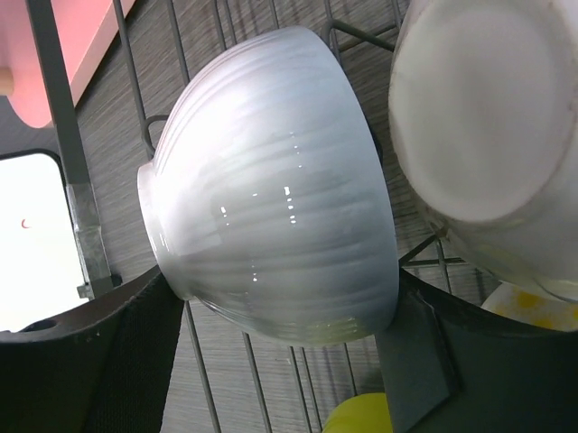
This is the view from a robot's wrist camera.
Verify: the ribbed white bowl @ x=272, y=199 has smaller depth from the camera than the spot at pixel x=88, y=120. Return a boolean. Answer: True
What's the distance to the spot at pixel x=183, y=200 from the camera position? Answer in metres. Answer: Approximately 0.099 metres.
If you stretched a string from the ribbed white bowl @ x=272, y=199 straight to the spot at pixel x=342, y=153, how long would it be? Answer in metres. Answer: Approximately 0.020 metres.
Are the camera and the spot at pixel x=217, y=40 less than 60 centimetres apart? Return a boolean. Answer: True
